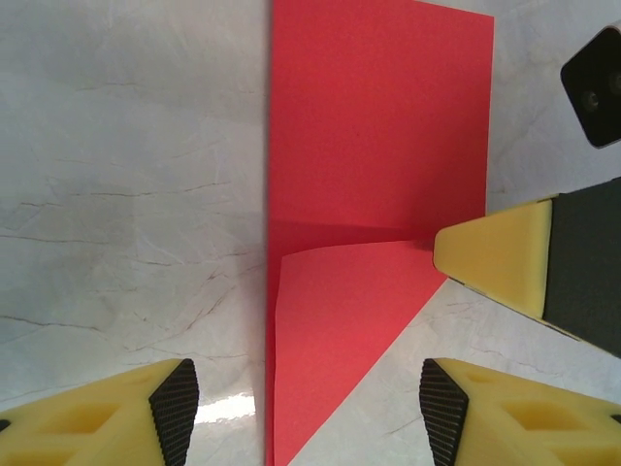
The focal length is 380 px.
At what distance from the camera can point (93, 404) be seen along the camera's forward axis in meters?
0.069

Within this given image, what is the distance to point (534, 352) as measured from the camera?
0.243 metres

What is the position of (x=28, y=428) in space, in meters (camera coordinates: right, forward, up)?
(-0.044, 0.060, -0.031)

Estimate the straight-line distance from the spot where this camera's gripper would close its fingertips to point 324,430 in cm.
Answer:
8.6

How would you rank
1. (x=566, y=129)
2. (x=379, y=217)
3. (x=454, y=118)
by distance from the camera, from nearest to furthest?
(x=379, y=217), (x=454, y=118), (x=566, y=129)

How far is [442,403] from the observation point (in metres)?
0.080

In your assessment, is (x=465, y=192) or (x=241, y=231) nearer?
(x=241, y=231)

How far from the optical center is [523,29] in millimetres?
222

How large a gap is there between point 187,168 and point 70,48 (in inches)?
1.87

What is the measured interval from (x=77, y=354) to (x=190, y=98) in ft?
0.294

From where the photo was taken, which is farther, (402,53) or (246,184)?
(402,53)

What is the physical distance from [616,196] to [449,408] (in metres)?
0.072

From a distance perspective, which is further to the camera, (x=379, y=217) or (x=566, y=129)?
(x=566, y=129)

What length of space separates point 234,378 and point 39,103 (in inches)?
4.29

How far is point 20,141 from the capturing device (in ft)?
0.349

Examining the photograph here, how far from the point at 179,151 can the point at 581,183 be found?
0.272 m

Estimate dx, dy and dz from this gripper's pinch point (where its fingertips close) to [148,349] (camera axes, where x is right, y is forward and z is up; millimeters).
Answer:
(-53, 33, -3)

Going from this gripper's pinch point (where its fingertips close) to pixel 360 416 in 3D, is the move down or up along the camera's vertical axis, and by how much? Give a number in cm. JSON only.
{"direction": "down", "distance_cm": 4.8}

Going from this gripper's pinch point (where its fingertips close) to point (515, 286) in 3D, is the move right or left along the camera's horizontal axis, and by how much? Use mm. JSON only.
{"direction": "right", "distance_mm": 62}

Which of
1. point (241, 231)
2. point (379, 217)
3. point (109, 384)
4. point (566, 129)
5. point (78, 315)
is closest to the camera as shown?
point (109, 384)

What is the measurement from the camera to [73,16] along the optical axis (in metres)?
0.111

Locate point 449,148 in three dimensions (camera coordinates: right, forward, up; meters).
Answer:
(0.074, 0.193, 0.044)

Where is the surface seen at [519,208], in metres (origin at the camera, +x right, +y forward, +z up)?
(0.066, 0.116, 0.008)

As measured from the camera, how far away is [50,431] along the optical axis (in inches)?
2.46

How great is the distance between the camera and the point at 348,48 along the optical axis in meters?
0.160

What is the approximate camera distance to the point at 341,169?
0.526 ft

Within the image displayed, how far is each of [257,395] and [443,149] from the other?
5.67 inches
